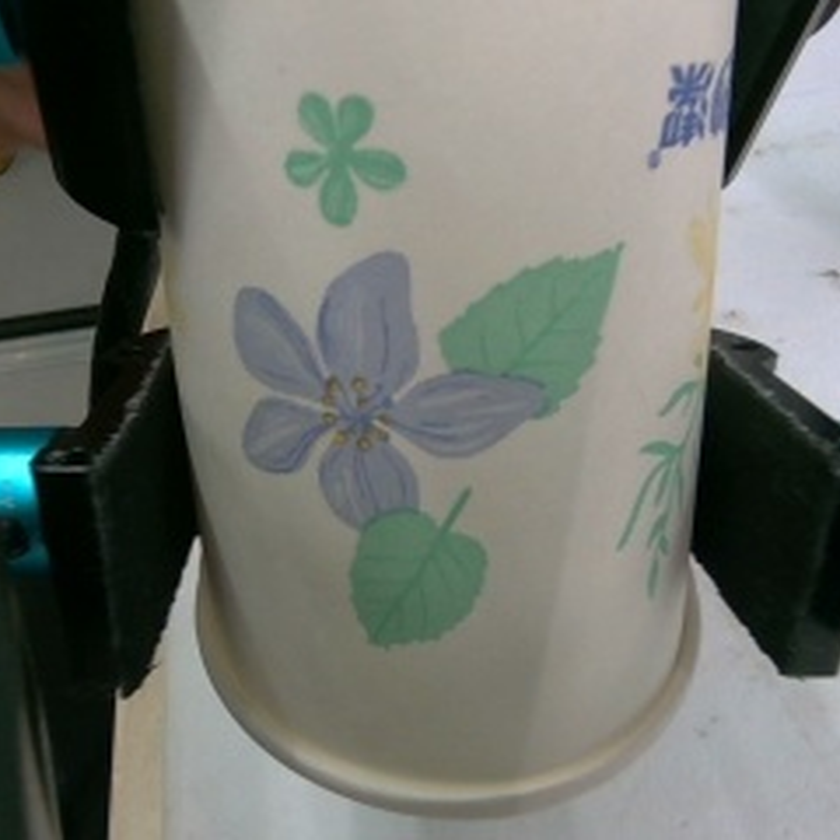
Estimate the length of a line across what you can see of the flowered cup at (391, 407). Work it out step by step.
Actual size ≈ 5.7 cm
Endpoints: (187, 407), (698, 407)
Size in the image = 698 − 187 = 511 px
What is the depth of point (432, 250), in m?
0.067
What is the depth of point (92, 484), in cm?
7.4
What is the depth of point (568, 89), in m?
0.063
